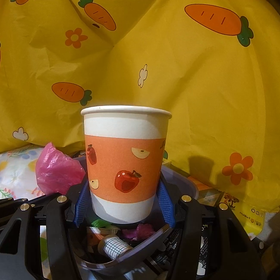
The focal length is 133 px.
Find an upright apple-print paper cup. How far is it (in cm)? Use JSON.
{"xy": [125, 163], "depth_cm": 7.6}
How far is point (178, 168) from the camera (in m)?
0.376
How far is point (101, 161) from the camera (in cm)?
8.0
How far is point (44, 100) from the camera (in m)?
0.439
